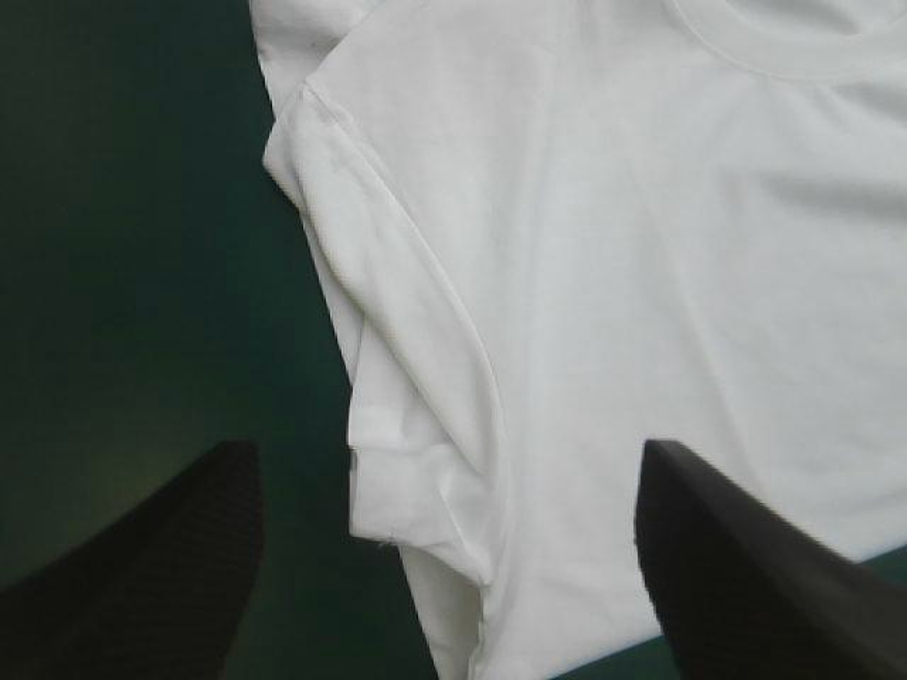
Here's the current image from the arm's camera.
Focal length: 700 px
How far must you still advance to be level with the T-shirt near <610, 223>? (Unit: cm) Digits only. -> 21.6
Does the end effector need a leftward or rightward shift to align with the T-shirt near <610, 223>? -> right
